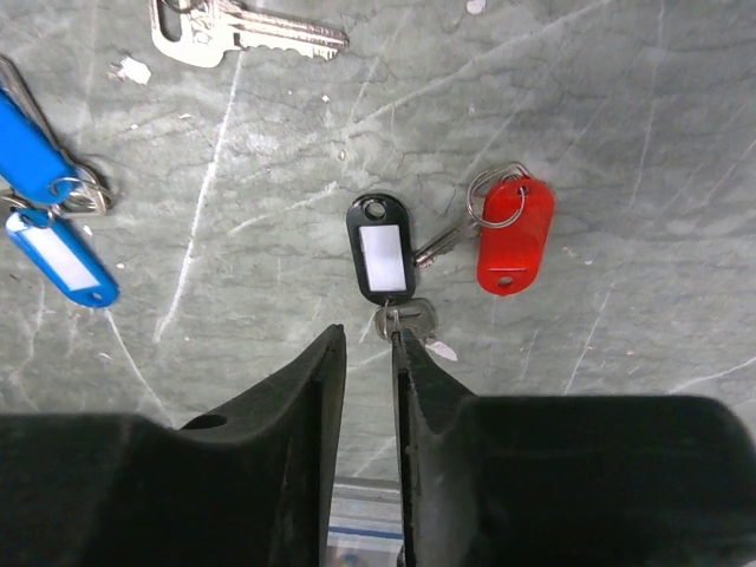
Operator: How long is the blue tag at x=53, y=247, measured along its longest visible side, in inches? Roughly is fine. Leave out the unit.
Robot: 2
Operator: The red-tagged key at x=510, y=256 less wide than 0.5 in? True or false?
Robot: false
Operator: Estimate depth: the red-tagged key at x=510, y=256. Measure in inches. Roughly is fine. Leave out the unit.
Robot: 6
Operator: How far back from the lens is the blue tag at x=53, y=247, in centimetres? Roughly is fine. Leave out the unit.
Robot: 17
